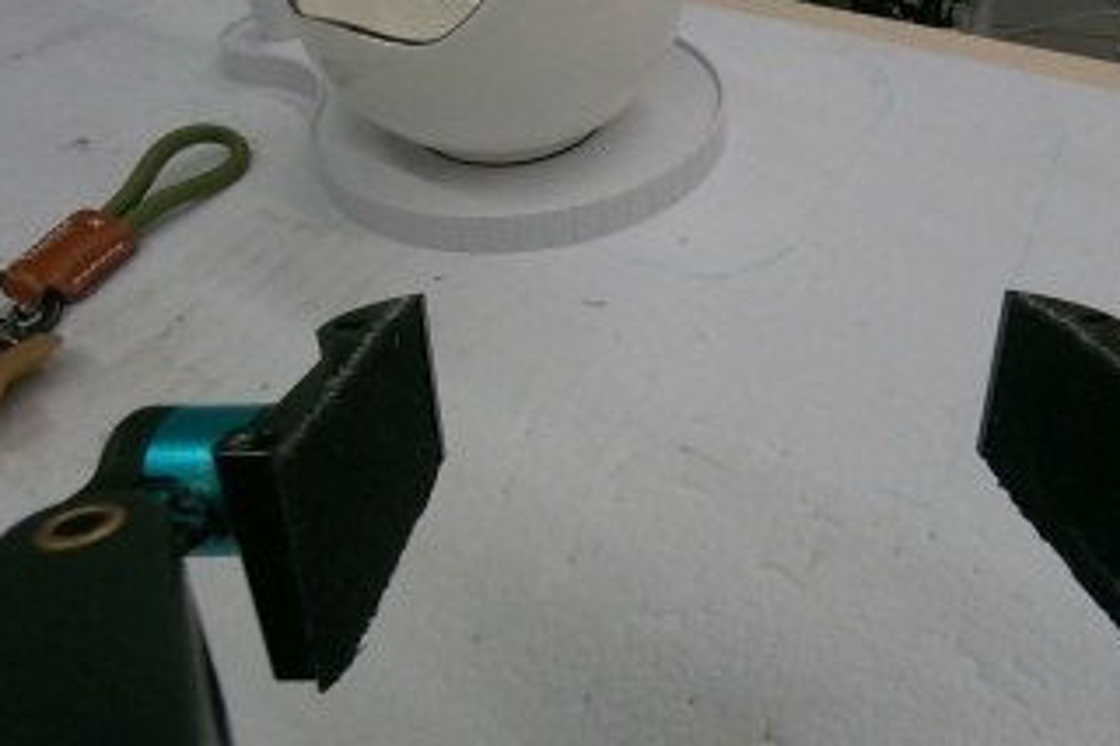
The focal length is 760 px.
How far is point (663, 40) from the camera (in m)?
0.26
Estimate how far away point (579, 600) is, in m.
0.17
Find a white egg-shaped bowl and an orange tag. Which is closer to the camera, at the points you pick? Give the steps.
White egg-shaped bowl: pixel (488, 57), depth ≈ 22.1 cm
Orange tag: pixel (85, 246), depth ≈ 25.2 cm
Comparison: 22.1 < 25.2
Closer to the camera: white egg-shaped bowl
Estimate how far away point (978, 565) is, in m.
0.18
